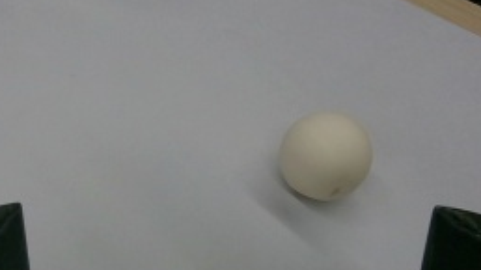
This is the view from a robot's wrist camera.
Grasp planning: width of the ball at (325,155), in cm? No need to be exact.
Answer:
4 centimetres
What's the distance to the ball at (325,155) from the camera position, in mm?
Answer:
168 millimetres
